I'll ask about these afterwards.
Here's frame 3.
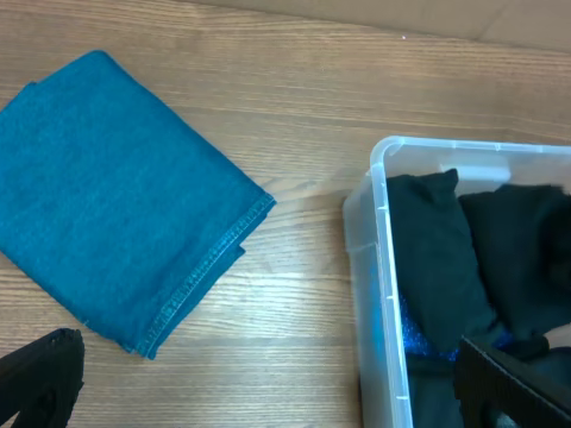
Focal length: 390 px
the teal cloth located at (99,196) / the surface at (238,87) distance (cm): 23.7
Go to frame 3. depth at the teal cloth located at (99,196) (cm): 38.5
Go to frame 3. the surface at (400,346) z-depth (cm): 32.9
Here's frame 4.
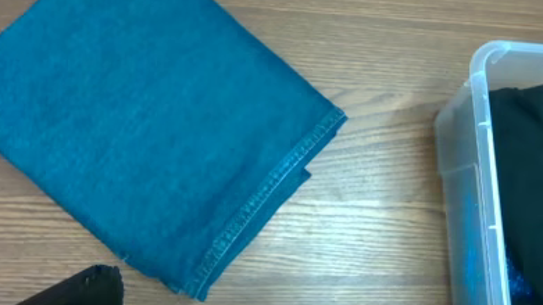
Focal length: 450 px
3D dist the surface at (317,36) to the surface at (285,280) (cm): 26.0
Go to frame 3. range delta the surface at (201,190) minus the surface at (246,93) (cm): -10.6
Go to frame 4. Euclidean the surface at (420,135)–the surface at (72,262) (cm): 35.7
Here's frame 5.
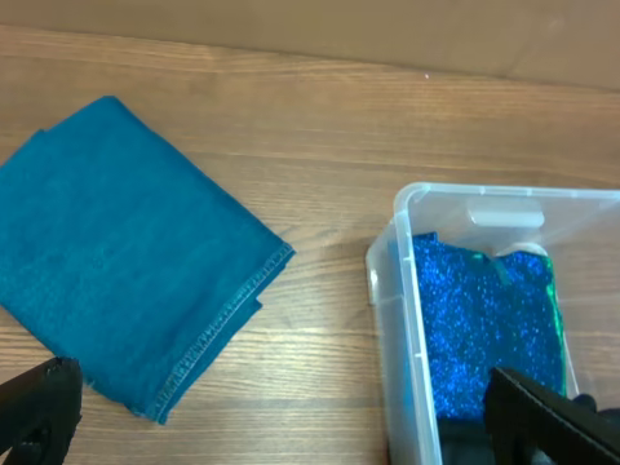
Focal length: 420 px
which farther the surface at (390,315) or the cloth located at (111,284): surface at (390,315)
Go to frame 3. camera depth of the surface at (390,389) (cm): 32.1
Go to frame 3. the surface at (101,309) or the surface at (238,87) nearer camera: surface at (101,309)
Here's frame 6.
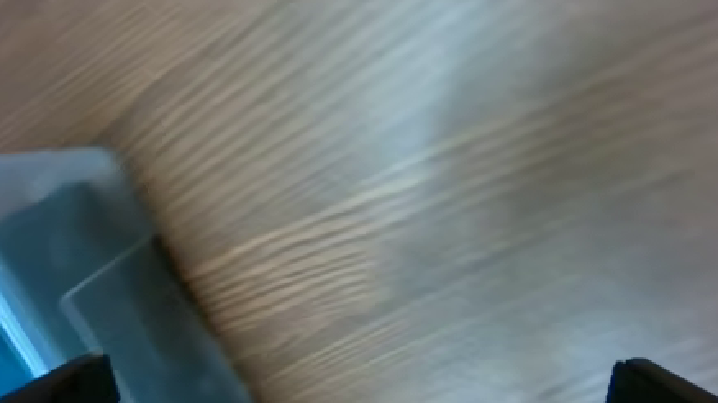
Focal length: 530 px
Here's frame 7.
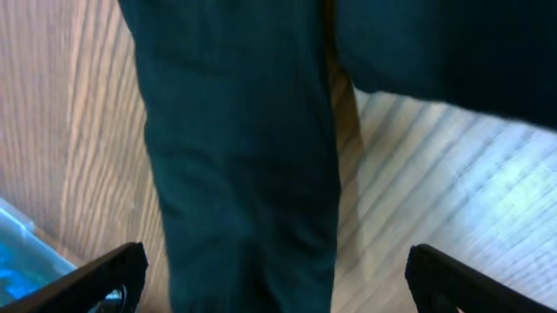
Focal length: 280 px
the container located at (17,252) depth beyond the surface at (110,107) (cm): 9.3
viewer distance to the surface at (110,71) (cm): 18.5
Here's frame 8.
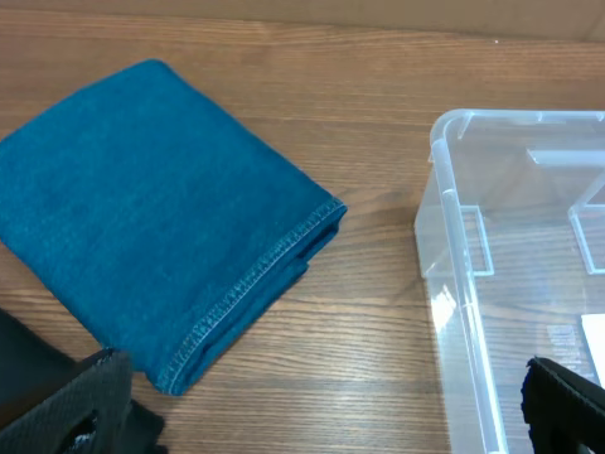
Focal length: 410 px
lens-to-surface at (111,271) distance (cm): 34.0
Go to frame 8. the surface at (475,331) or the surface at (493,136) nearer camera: surface at (475,331)
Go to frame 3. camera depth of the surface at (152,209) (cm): 39.2
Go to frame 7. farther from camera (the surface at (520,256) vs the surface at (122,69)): surface at (122,69)
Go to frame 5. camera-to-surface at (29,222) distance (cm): 38.2
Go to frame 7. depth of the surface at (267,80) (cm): 12.3
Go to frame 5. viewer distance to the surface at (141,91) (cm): 51.7
